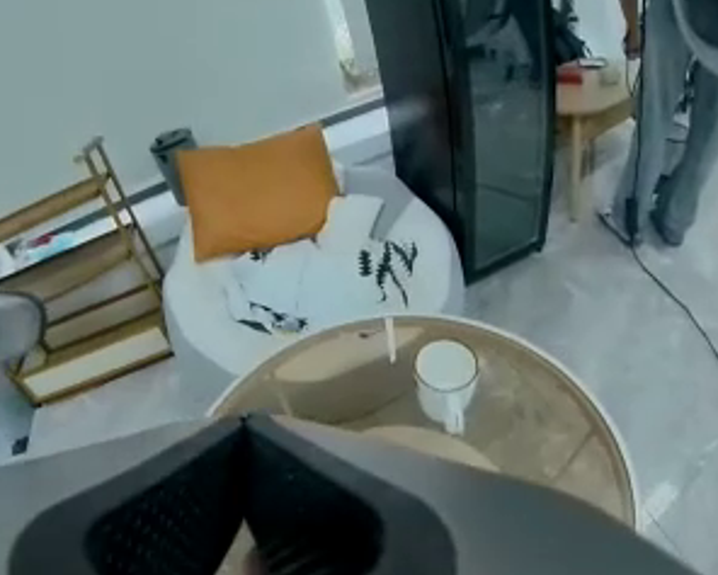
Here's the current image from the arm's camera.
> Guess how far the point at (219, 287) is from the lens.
around 107.1 cm
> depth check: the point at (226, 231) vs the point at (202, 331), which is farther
the point at (226, 231)
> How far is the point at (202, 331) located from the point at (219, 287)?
around 17.3 cm
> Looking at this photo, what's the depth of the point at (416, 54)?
around 90.7 cm
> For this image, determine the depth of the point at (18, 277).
around 96.6 cm
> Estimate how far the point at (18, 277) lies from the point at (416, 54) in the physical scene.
around 154.4 cm
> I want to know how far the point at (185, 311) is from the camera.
around 98.8 cm
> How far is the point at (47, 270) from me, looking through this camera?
around 97.5 cm
